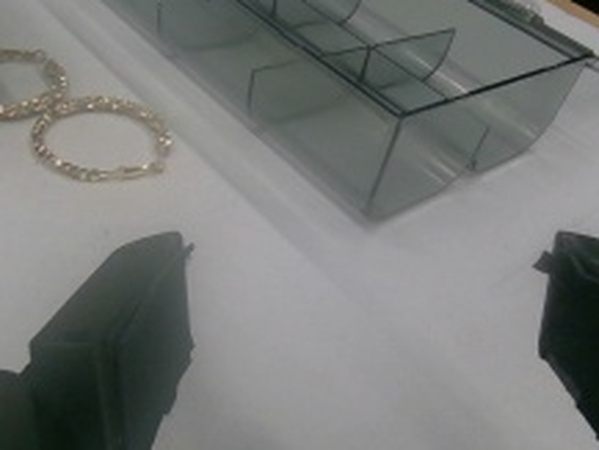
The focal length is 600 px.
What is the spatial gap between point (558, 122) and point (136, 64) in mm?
196

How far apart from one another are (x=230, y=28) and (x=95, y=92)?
56 mm

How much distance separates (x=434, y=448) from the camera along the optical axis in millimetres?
143

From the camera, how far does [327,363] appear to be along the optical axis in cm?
15.5

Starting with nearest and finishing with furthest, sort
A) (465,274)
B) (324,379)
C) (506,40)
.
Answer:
1. (324,379)
2. (465,274)
3. (506,40)

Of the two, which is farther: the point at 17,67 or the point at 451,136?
the point at 17,67

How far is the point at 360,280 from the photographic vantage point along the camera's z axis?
0.593 feet

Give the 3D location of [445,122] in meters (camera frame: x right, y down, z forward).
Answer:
(0.047, -0.032, 0.191)

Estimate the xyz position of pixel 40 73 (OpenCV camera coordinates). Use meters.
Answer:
(-0.095, -0.056, 0.227)

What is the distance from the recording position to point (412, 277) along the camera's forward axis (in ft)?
0.61

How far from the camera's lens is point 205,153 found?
0.21m

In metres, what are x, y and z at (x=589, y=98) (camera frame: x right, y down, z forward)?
(0.155, -0.068, 0.319)

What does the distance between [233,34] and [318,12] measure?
0.10 meters

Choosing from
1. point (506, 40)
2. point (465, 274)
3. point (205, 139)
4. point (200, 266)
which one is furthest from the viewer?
point (506, 40)

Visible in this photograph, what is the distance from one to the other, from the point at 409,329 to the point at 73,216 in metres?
0.10

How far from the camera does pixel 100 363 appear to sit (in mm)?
66

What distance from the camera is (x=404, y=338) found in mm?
167

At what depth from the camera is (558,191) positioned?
0.793 ft

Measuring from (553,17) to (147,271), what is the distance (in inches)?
15.81

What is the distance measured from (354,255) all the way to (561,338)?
101mm

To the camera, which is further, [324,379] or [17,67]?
[17,67]

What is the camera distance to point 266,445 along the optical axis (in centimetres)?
13.4
